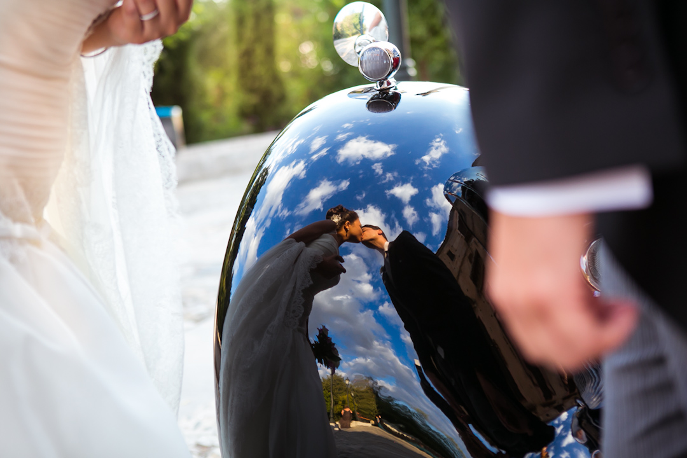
Along the camera's viewing axis, the white shirt cuff at (x=575, y=193) is 460 mm out.
